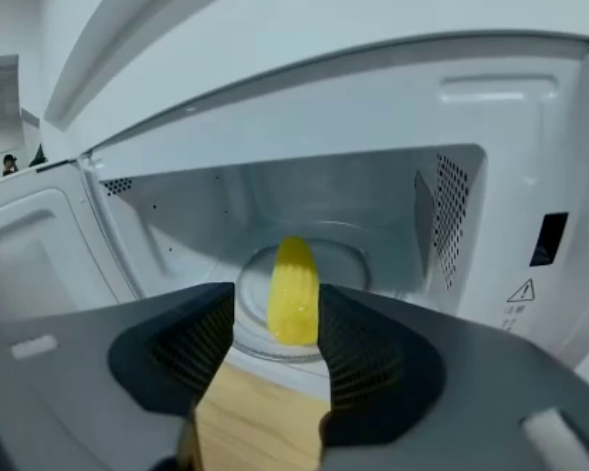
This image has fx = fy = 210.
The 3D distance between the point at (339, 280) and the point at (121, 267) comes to 10.2 in.
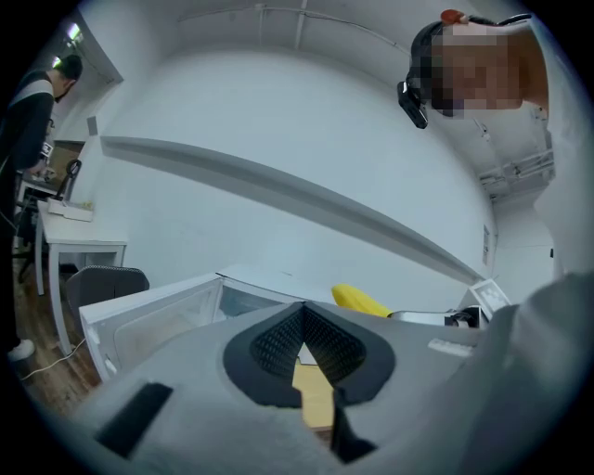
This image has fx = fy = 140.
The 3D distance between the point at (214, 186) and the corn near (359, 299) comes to 37.5 in.
